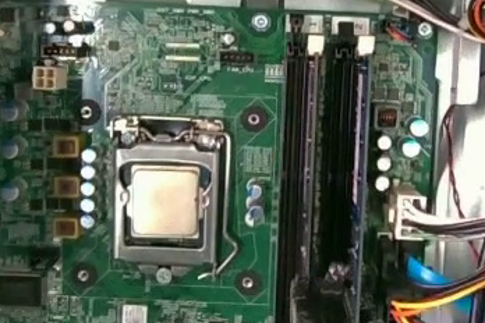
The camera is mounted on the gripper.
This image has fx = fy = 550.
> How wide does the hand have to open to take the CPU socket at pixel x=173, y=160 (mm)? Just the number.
48
